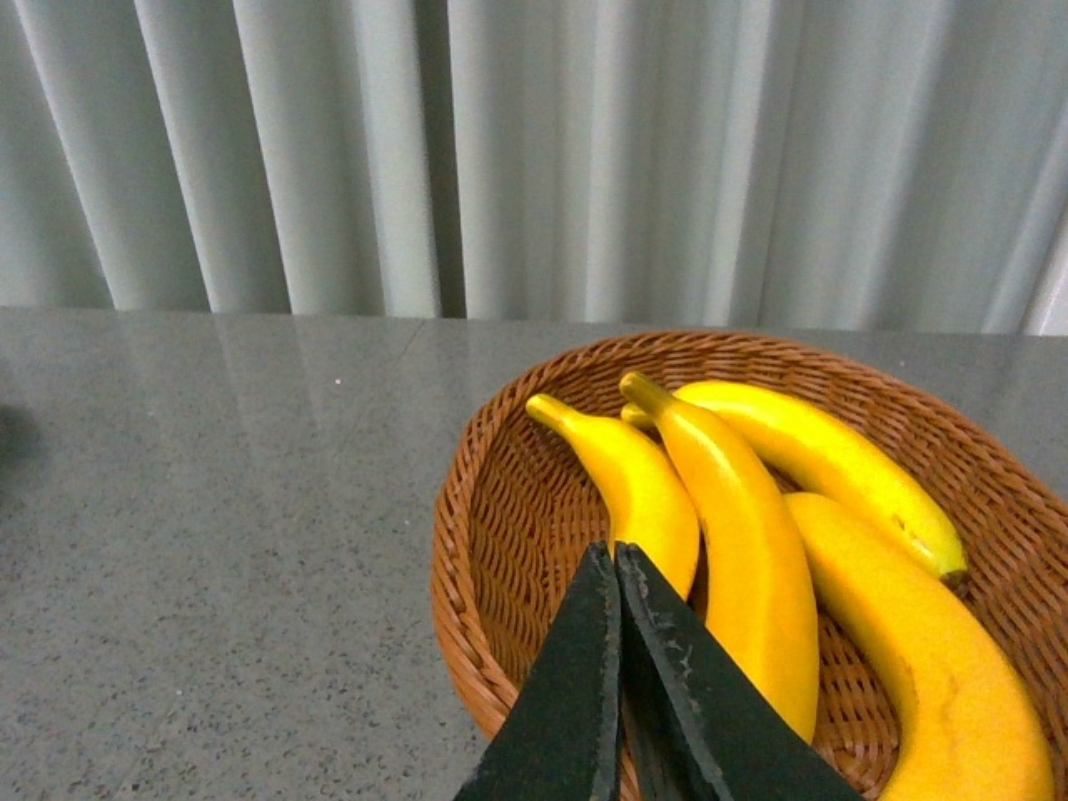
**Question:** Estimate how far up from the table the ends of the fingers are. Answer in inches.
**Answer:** Approximately 6.6 inches.

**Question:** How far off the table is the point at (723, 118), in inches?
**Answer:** Approximately 7.0 inches.

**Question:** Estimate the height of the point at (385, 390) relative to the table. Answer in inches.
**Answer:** Approximately 0.0 inches.

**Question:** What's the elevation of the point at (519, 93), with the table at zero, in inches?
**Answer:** Approximately 7.6 inches.

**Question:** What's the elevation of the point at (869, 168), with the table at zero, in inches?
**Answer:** Approximately 5.5 inches.

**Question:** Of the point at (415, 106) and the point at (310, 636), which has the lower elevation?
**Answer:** The point at (310, 636).

